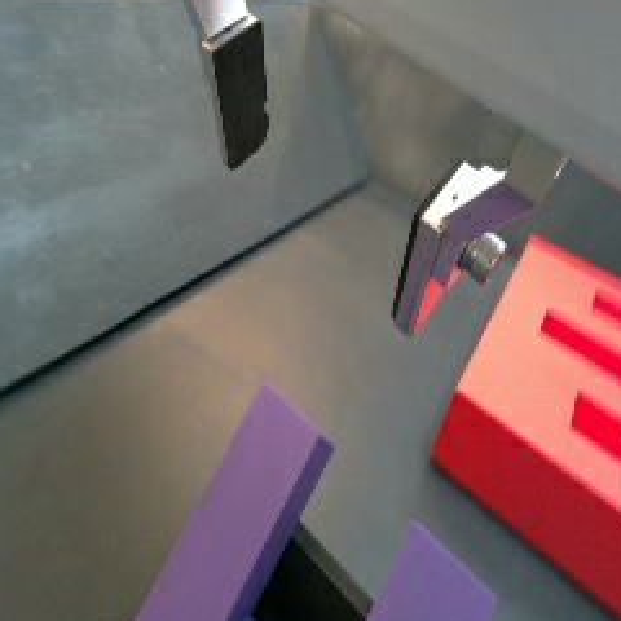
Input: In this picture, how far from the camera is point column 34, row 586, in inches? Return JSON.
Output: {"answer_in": 7.5}
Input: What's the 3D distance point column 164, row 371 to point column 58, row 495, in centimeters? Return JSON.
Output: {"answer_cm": 8.9}
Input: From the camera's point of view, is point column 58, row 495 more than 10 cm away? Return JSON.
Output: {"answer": true}
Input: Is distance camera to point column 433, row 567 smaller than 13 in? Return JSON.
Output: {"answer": true}
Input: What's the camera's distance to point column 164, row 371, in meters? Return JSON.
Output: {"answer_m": 0.289}
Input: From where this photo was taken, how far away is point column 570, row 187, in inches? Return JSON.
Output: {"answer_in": 17.8}
